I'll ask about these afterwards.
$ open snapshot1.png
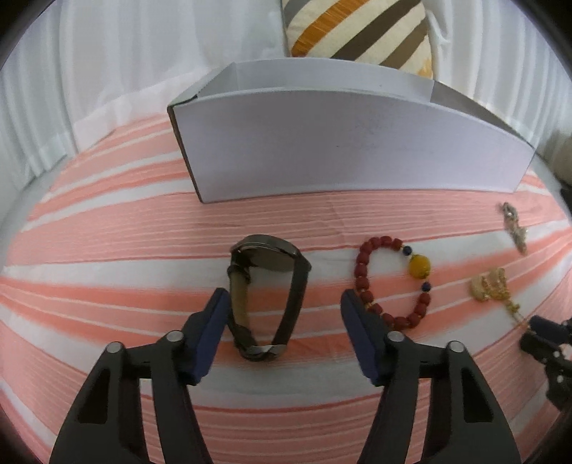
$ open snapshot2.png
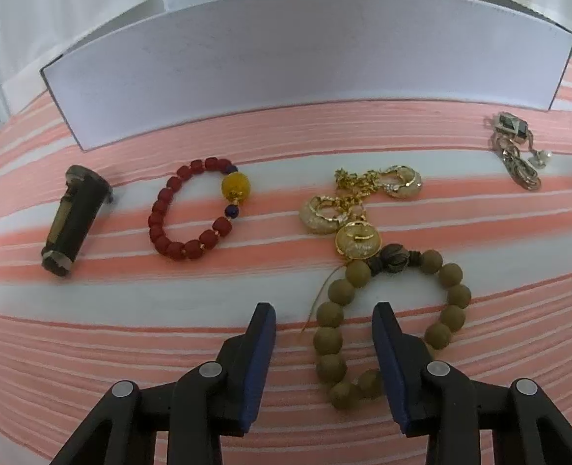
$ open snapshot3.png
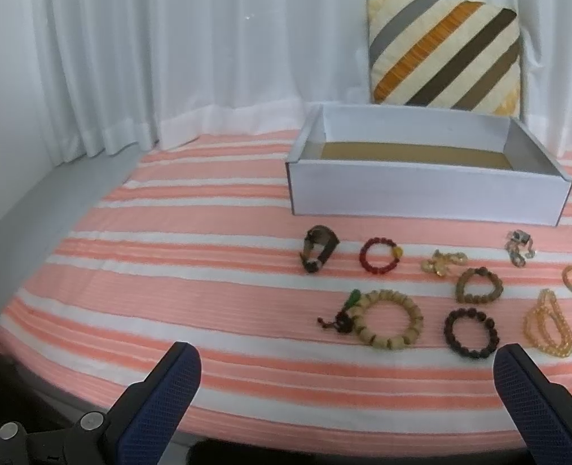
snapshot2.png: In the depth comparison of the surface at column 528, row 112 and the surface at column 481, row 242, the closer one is the surface at column 481, row 242.
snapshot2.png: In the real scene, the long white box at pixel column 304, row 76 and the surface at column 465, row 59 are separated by 13.5 cm, point to point.
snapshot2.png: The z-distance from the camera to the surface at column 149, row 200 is 18.3 cm.
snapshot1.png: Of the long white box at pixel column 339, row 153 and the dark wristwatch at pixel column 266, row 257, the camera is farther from the long white box.
